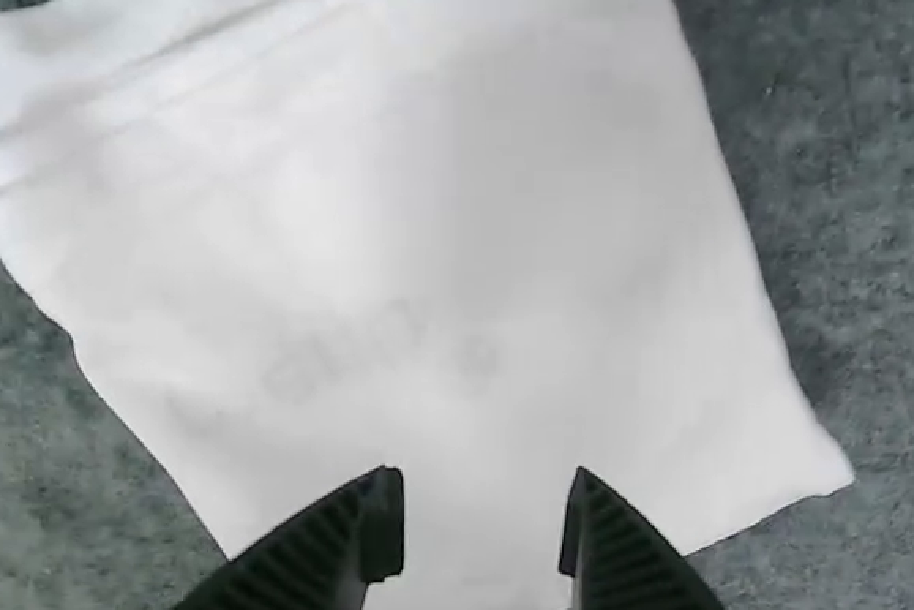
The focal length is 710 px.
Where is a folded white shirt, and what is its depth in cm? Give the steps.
Pixel: (406, 263)
Opposite edges: (91, 382), (717, 142)
Size in pixels = √((717 − 91)² + (382 − 142)²) = 670 px
Physical size ≈ 15.5 cm
Depth = focal length × physical size / size in pixels = 710 × 15.5 / 670 = 16.4 cm
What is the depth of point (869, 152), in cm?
16.4
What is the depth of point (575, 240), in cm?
16.3
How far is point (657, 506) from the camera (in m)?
0.18
